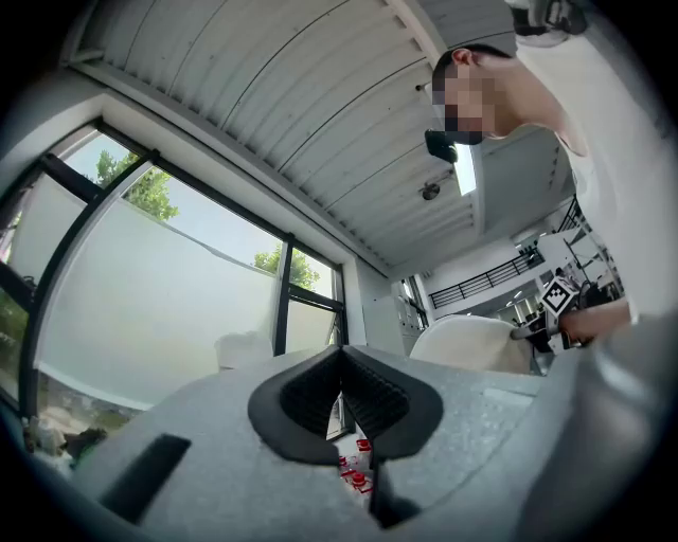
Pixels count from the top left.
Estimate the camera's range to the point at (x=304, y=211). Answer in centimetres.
About 178.3 cm.
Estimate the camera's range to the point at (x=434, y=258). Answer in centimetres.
About 273.8 cm.
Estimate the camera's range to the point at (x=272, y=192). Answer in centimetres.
About 151.0 cm.
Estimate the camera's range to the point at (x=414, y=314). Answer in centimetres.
About 217.3 cm.
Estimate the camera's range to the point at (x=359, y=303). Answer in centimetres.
About 203.0 cm.
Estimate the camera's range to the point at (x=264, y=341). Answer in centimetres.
About 68.5 cm.
